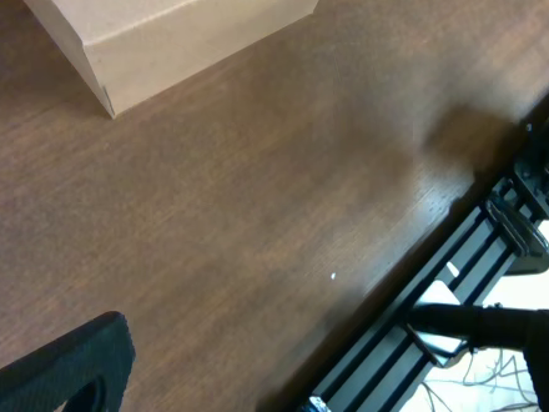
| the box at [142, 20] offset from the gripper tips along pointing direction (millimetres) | 148 |
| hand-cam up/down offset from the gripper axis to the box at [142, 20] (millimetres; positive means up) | 59 |
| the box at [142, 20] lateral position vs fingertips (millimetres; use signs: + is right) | -96 |
